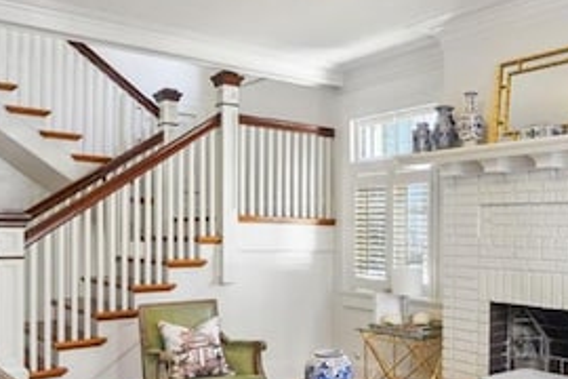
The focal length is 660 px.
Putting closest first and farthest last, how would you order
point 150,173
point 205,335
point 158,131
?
point 205,335 < point 150,173 < point 158,131

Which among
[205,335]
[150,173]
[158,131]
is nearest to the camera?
[205,335]

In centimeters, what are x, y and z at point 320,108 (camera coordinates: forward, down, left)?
(681, -82, -41)

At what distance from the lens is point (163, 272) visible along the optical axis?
5.49 meters

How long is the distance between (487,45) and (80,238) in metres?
3.31

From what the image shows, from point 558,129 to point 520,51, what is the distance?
0.70m

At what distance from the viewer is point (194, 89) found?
8.06 m

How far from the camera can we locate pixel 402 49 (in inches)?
221

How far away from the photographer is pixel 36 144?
20.7 ft

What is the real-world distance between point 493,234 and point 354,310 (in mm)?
2060

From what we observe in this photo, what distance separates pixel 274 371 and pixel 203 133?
223cm

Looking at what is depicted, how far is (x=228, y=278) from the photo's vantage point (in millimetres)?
5673

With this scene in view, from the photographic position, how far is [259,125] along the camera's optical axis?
605 cm

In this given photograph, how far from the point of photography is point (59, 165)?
6.39 metres

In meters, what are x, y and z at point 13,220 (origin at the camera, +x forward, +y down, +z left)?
(4.69, 0.21, 1.74)

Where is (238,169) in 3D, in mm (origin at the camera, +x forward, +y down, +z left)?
(5877, -166, 359)

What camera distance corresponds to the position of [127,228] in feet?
17.4

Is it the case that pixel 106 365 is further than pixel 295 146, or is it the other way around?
pixel 295 146

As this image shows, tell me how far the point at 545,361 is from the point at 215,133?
328cm

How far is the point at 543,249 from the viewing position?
4046mm

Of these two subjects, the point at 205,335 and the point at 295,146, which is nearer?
the point at 205,335

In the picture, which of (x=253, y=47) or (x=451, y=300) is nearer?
(x=451, y=300)

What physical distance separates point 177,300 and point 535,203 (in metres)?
2.95
